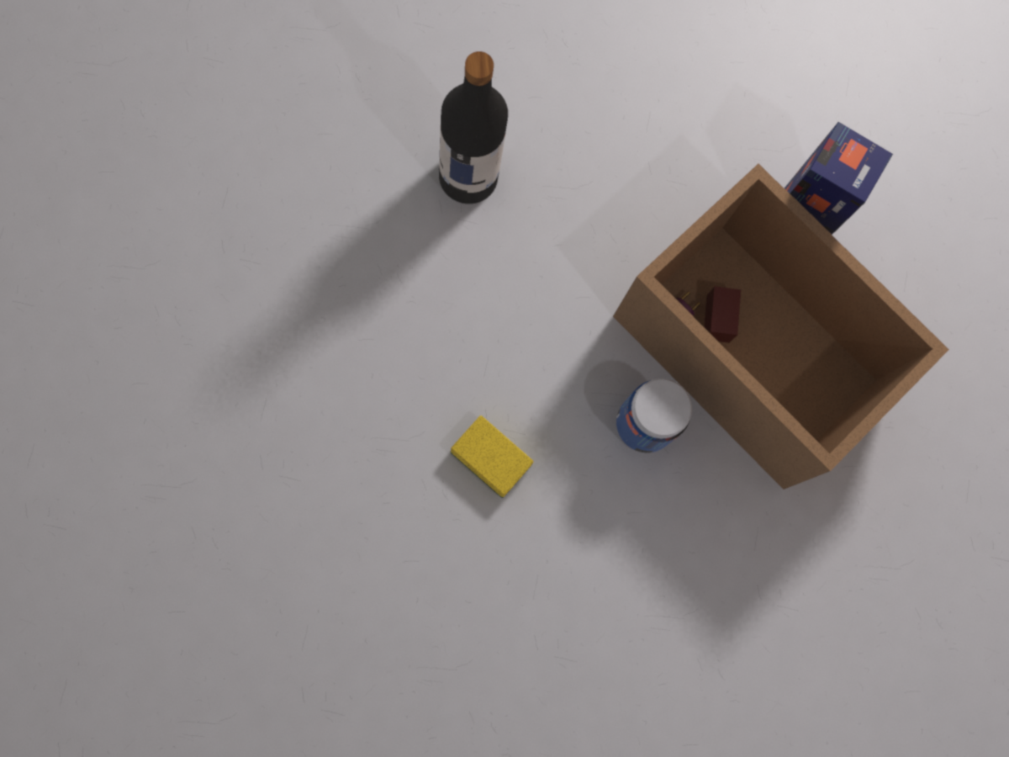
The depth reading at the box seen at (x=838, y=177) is 129 cm.
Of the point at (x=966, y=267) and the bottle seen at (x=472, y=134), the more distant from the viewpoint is the point at (x=966, y=267).
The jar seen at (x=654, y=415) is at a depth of 133 cm.
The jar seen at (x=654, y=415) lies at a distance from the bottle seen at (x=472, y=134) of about 38 cm.
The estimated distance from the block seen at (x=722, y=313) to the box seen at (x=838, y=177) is 23 cm.
